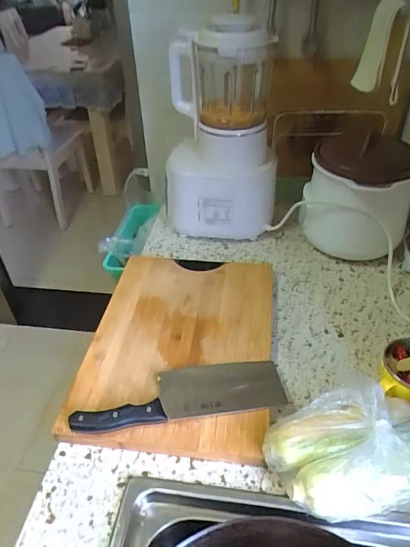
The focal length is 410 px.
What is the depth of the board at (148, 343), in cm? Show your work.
Opposite edges: (55, 421), (270, 420)
Real size ≈ 35.9 cm
Apparent size = √((270 − 55)² + (421 − 420)²) = 215 px
Depth = focal length × real size ÷ apparent size = 410 × 35.9 ÷ 215 = 68.5 cm
